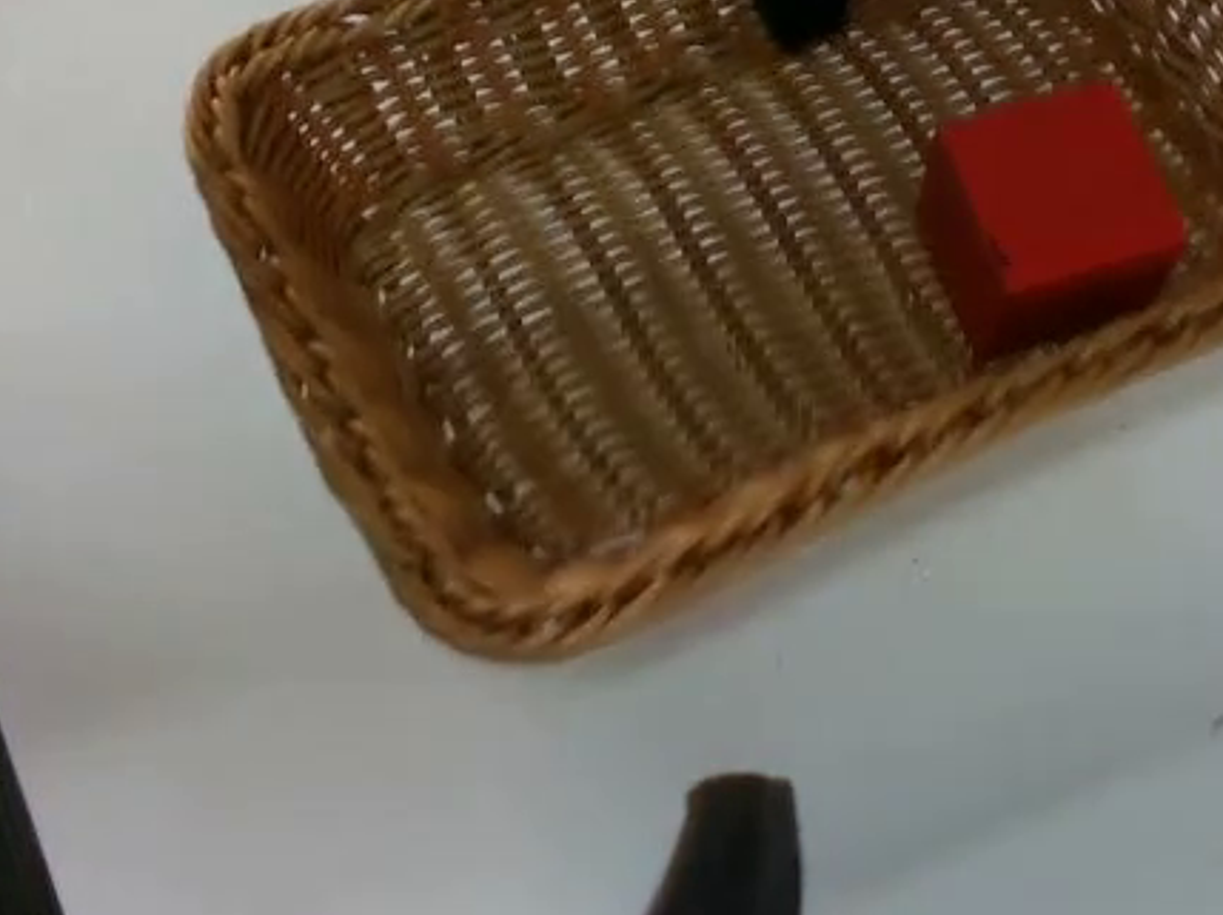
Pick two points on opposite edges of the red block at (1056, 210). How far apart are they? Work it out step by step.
Actual span ≈ 7.0 cm
Edges: (936, 261), (1159, 168)
Apparent span = √((1159 - 936)² + (261 - 168)²) = 242 px
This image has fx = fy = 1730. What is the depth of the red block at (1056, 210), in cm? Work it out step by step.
Distance from the camera = focal length × actual span / apparent span = 1730 × 7.0 / 242 = 50.0 cm
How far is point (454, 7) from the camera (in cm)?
51.7
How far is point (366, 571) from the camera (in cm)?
50.1
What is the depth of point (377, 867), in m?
0.461
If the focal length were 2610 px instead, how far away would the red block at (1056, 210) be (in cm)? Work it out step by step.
Distance from the camera = focal length × actual span / apparent span = 2610 × 7.0 / 242 = 75.5 cm
